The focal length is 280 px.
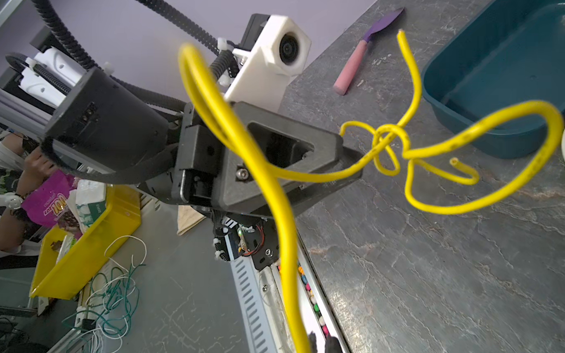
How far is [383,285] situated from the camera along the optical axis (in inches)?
12.55

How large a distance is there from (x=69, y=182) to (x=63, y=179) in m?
0.015

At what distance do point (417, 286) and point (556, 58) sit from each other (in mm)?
318

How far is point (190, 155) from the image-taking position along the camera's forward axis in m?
0.184

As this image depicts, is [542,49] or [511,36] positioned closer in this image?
[542,49]

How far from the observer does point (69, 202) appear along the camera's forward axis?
2.193ft

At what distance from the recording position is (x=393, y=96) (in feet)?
1.475

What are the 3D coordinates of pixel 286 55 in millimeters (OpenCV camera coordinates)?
(5, -85, 215)

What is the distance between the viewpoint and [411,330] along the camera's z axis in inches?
11.00

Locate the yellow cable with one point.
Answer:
(284, 230)

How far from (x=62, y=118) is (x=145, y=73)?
0.483 metres

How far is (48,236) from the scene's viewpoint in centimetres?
83.4

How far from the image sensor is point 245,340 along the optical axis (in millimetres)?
403

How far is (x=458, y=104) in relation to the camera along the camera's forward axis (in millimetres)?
365

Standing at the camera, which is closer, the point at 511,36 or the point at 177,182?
the point at 177,182

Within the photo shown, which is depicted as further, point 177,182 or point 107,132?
point 107,132

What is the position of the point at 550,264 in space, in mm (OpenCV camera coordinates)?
(259, 80, 231)

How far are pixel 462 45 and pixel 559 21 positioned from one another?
5.12 inches
